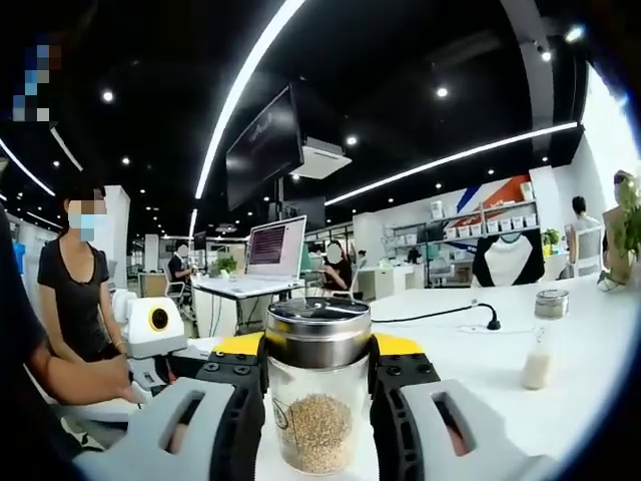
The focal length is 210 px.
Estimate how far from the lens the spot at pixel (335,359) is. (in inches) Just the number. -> 3.3
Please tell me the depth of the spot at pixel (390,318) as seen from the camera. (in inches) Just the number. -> 23.5
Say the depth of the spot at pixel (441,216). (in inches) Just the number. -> 179.5
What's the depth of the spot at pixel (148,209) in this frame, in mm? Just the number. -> 4840
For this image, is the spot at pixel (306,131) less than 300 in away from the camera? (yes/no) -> Yes
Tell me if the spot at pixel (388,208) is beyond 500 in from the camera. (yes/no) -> No
